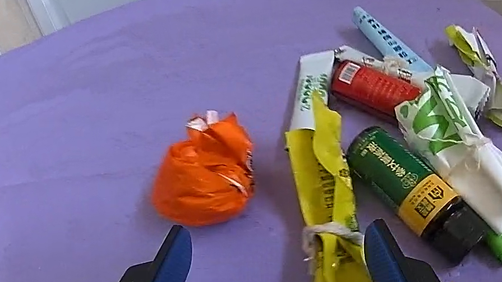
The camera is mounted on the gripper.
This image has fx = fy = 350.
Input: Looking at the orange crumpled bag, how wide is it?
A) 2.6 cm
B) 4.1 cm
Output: B
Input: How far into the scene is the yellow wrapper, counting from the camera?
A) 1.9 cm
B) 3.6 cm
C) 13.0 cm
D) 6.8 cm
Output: C
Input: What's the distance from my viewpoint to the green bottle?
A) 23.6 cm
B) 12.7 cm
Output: B
